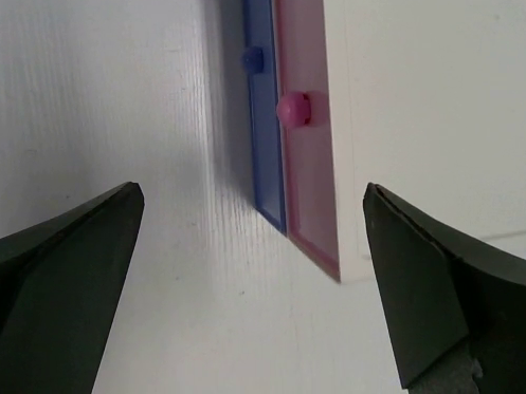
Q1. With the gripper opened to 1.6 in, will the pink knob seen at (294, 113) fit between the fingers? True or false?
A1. true

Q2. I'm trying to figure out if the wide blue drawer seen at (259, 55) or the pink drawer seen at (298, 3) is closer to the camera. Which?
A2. The closer one is the pink drawer.

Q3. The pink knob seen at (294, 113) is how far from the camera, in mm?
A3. It's 206 mm away.

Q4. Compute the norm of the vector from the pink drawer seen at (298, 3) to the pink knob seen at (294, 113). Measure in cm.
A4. About 5.7 cm.

